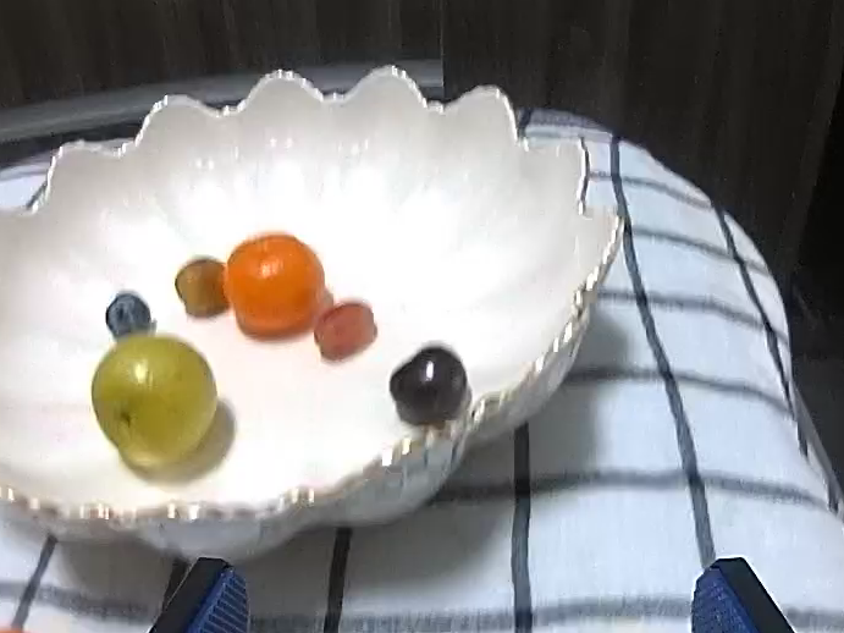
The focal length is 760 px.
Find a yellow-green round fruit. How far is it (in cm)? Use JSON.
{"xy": [152, 389], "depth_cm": 24.5}
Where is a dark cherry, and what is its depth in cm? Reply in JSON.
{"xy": [430, 389], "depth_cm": 27.0}
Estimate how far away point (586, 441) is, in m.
0.278
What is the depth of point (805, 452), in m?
0.276
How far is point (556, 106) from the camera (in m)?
0.730
